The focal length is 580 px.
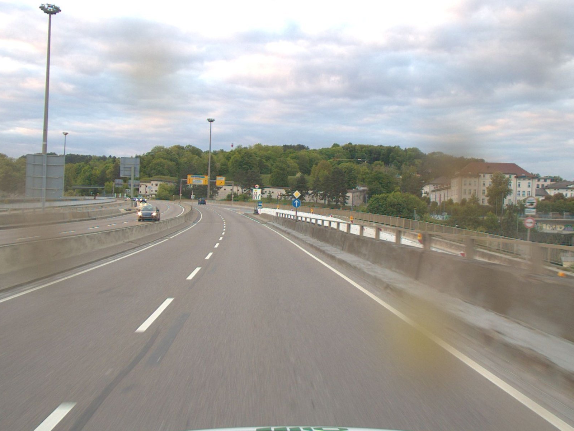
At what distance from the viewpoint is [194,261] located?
58.7 ft

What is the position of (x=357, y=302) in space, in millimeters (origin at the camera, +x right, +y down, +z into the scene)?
(1227, 1446, 10169)

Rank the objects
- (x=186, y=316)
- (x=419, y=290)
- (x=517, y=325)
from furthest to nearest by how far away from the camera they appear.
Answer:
1. (x=419, y=290)
2. (x=186, y=316)
3. (x=517, y=325)

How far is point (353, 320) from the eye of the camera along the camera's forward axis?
8.46 m

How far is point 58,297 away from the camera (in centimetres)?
1019

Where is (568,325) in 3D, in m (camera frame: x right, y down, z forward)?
(3.13, 1.16, 6.52)

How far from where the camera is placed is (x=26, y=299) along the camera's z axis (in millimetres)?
10051

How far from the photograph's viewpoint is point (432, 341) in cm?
706

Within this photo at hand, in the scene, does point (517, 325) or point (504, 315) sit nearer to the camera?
point (517, 325)

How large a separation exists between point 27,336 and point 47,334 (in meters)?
0.23

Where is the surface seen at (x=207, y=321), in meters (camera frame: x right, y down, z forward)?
(-1.11, 1.42, 8.09)

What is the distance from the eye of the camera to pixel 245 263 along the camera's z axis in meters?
17.3

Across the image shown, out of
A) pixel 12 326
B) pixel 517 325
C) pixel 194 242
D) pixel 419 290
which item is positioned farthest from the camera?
pixel 194 242

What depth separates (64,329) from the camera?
7555 millimetres

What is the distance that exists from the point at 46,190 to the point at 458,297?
151 ft

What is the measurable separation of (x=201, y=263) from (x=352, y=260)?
4.51m

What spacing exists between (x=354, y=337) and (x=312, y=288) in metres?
4.63

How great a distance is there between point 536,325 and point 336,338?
2.41 m

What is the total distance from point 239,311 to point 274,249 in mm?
14885

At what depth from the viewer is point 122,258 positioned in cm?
1872

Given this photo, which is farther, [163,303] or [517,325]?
[163,303]

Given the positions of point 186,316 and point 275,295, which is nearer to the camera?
point 186,316

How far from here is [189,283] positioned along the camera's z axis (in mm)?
12484
